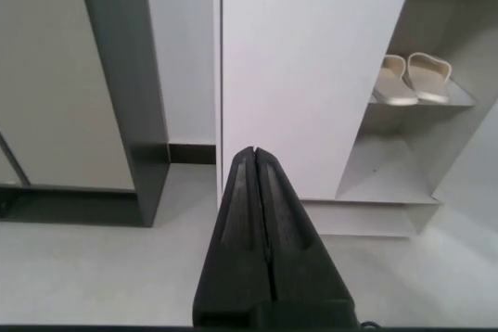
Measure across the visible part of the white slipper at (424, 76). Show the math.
Physical span ≈ 7.7 cm
Opposite edges: (407, 73), (447, 80)
Span in the image = √((447 - 407)² + (80 - 73)²) = 41 px
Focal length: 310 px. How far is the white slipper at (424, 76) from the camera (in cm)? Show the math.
Depth = focal length × physical span / span in the image = 310 × 7.7 / 41 = 58.2 cm
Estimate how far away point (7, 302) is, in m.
0.67
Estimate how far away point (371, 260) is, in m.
0.74
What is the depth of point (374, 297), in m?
0.68
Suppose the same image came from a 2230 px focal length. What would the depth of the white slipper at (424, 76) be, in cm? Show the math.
Depth = focal length × physical span / span in the image = 2230 × 7.7 / 41 = 418.8 cm
